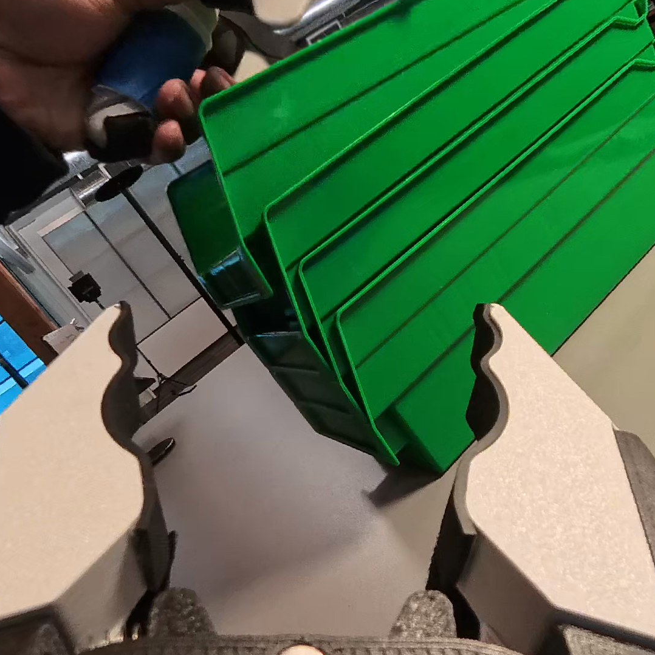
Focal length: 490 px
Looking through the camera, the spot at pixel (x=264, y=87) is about 194 mm away.
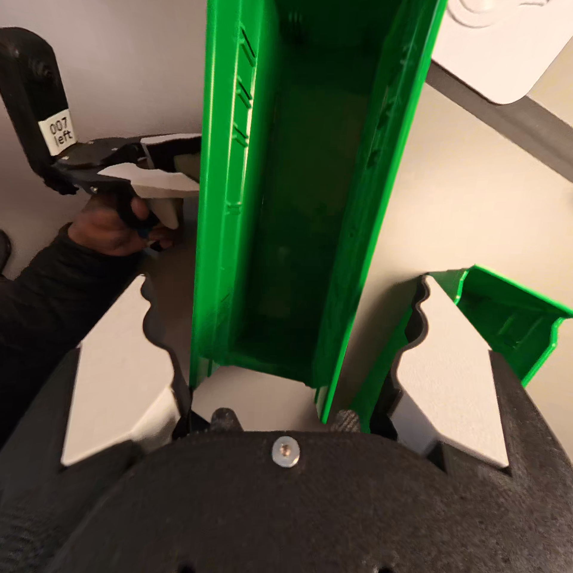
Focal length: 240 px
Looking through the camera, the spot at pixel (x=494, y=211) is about 308 mm away.
